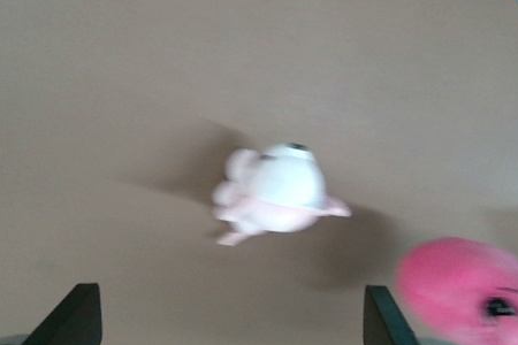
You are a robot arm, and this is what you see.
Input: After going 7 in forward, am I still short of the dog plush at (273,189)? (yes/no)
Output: yes
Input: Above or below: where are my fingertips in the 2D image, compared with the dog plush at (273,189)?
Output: below
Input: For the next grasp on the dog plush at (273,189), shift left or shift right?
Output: right
